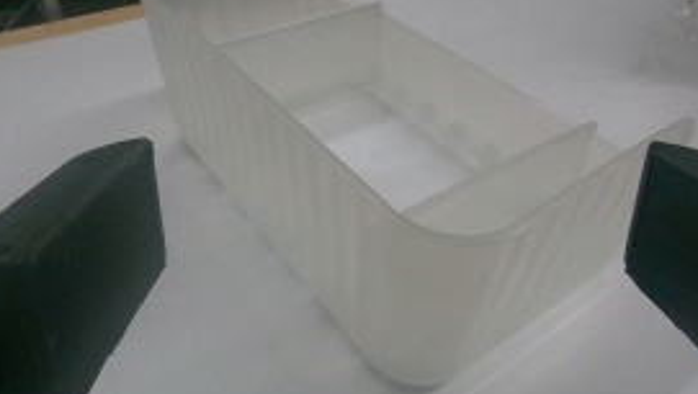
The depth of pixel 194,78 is 25.2 cm.
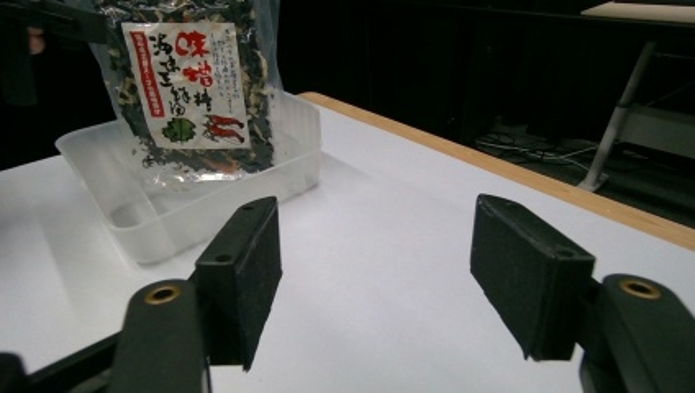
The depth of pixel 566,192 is 42.6 cm.
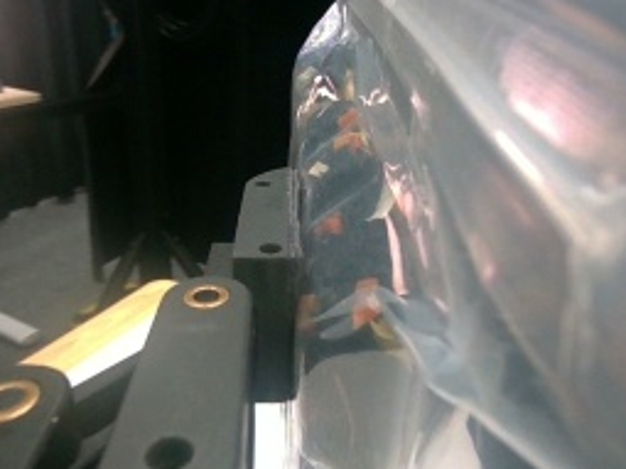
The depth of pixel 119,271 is 148.1 cm.
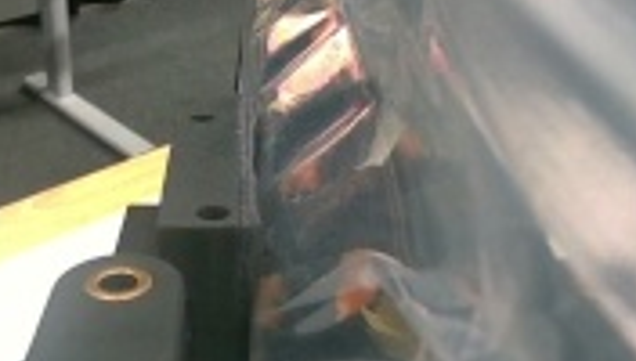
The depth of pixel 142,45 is 232.7 cm.
